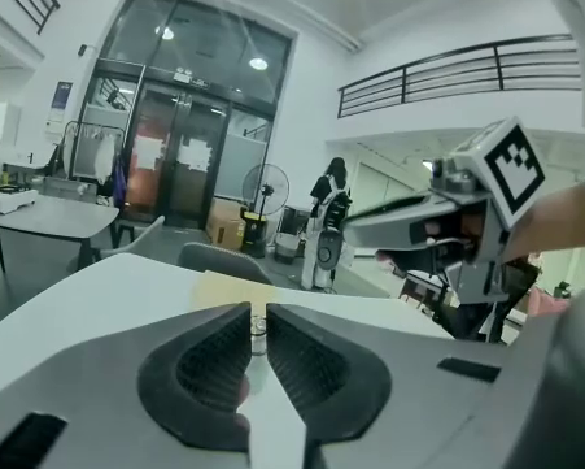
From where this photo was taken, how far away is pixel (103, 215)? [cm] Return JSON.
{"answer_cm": 84.0}
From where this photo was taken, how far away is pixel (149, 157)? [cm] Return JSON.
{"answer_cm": 256.0}
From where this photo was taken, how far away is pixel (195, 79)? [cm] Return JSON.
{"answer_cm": 250.7}
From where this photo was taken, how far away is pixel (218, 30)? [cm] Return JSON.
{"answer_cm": 234.8}
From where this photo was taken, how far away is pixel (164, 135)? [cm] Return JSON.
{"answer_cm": 258.1}
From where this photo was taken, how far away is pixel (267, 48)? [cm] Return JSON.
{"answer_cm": 293.4}
